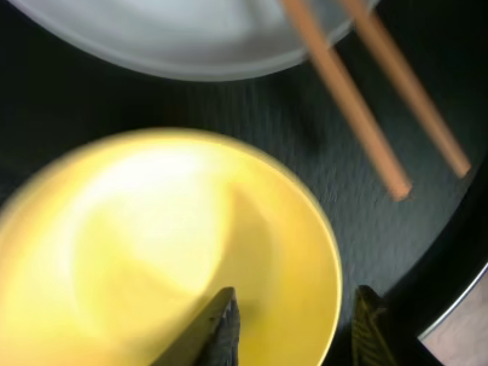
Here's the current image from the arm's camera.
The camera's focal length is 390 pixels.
Along the approach direction, how far must the gripper still advance to reach the round black tray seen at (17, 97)? approximately 8 centimetres
vertical gripper-frame offset to the round black tray? up by 3 centimetres
left or right to line up w/ the round black tray? left
